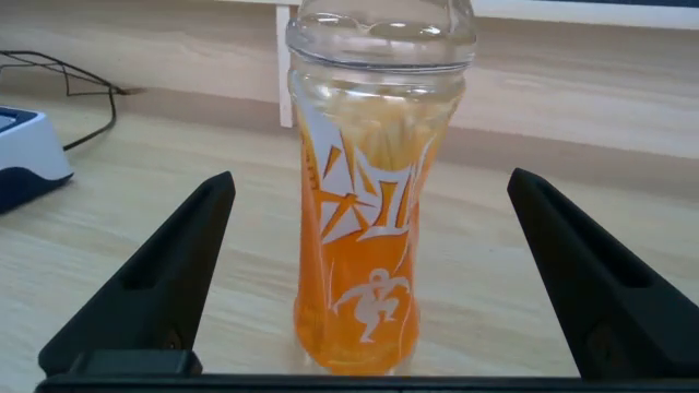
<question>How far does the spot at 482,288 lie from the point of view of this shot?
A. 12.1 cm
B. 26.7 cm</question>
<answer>B. 26.7 cm</answer>
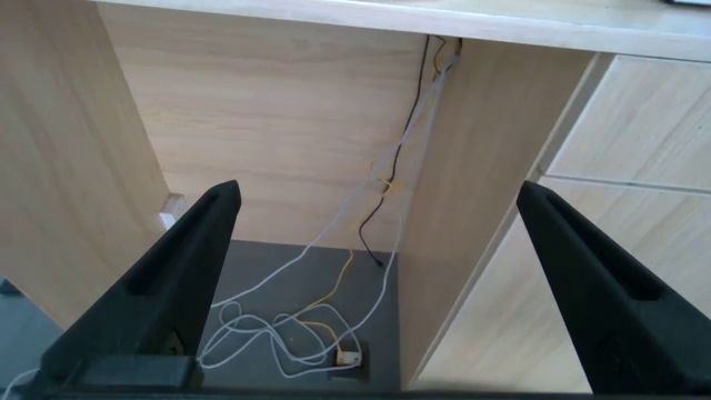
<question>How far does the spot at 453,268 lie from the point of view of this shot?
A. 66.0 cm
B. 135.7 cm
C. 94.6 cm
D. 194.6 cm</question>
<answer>A. 66.0 cm</answer>
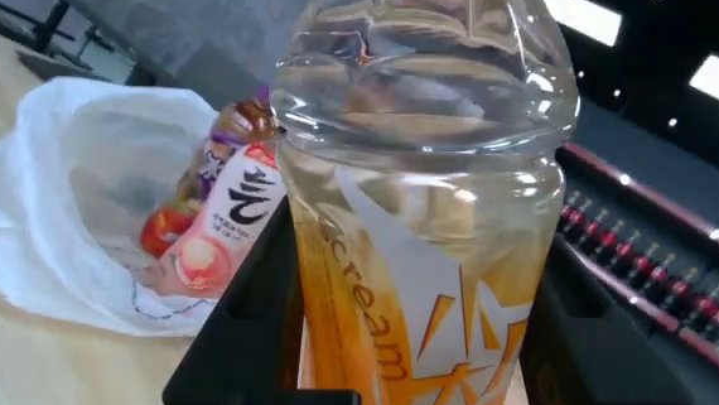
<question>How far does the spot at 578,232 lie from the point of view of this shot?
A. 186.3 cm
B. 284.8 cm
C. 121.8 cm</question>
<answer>A. 186.3 cm</answer>
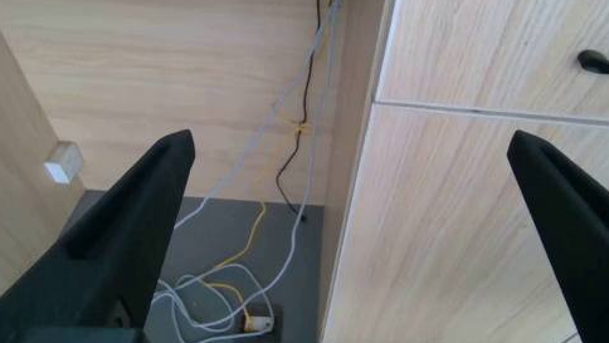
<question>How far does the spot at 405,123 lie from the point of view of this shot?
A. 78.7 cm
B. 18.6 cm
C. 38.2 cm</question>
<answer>C. 38.2 cm</answer>
